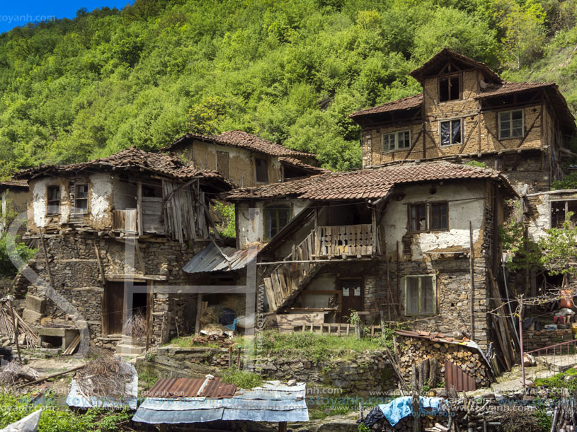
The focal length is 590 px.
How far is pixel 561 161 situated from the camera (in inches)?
1282

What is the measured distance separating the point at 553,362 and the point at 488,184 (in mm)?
6400

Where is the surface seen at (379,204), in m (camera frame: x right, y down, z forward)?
(3.32, -0.41, 21.36)

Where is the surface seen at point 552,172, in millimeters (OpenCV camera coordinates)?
(13314, -2178, 29723)

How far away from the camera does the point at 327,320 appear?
2159 cm

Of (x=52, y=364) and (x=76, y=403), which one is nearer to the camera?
(x=76, y=403)

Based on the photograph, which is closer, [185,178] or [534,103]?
[185,178]

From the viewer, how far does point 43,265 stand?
24150 millimetres

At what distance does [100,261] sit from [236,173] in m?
10.1

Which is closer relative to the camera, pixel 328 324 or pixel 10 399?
pixel 10 399

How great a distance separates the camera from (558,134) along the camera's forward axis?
1264 inches

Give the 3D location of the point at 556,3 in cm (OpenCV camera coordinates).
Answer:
(2471, -1961, 5443)

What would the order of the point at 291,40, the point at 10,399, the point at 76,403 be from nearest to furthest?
1. the point at 10,399
2. the point at 76,403
3. the point at 291,40

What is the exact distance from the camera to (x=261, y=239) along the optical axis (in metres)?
24.0

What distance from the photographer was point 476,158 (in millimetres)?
29910

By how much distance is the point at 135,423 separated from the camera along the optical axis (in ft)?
55.4

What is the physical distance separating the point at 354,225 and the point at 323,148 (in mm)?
17092

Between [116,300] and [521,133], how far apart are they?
20523 millimetres

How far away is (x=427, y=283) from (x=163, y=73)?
2155 inches

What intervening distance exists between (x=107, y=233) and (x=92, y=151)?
109 feet

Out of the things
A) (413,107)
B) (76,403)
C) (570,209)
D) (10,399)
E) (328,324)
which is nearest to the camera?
(10,399)

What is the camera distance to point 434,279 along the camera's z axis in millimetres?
20904

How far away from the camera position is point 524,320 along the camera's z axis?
74.1 feet
